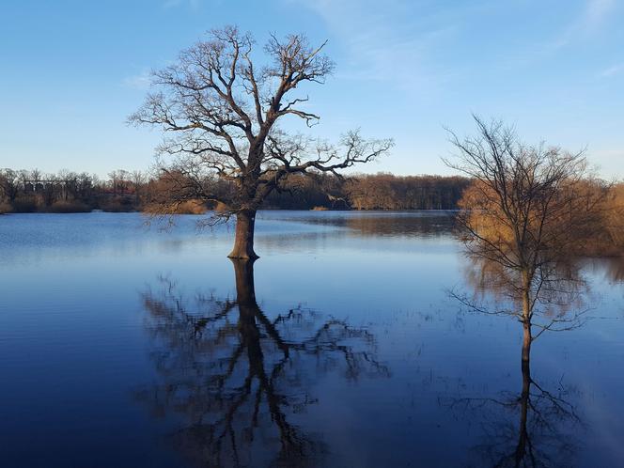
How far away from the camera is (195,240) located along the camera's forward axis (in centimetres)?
4191

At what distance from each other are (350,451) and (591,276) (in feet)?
69.0

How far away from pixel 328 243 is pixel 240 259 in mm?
12100

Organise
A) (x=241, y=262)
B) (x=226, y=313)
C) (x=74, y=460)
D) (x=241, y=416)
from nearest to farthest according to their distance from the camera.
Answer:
(x=74, y=460) → (x=241, y=416) → (x=226, y=313) → (x=241, y=262)

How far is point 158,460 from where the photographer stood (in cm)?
664

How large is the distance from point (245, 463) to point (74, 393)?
13.3 ft

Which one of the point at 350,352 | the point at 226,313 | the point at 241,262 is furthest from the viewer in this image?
the point at 241,262

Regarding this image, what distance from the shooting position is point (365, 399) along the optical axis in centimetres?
884

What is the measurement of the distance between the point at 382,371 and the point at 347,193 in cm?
1908

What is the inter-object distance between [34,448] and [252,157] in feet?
68.1

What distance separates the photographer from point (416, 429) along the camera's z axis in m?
7.76

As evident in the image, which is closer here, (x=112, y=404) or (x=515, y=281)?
(x=112, y=404)

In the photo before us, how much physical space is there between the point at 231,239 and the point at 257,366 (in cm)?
3364

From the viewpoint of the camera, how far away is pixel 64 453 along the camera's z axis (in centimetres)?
681

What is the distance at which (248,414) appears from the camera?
8.12m

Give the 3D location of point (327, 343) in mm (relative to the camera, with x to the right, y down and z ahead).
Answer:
(380, 2684, 12172)

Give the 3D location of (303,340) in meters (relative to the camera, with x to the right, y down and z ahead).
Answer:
(-0.22, 2.66, 12.36)

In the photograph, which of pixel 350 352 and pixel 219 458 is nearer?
pixel 219 458

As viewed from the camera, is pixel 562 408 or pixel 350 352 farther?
pixel 350 352

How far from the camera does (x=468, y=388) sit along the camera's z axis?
9.50m

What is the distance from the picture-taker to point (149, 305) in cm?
1608

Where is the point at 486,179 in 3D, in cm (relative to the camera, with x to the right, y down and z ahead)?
(374, -116, 1064)

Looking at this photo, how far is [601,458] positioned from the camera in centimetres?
706
